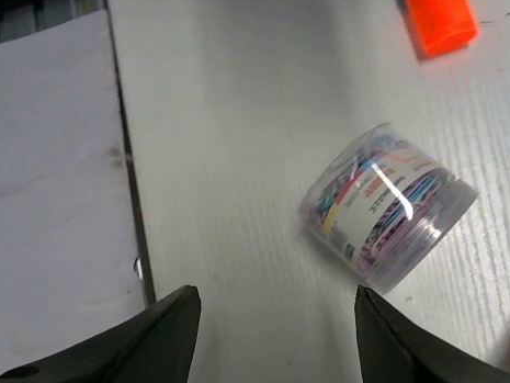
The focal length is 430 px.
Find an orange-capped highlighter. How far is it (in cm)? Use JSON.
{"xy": [437, 1], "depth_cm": 20.6}
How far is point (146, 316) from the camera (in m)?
0.112
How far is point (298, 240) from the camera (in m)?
0.226
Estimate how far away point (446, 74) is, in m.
0.218
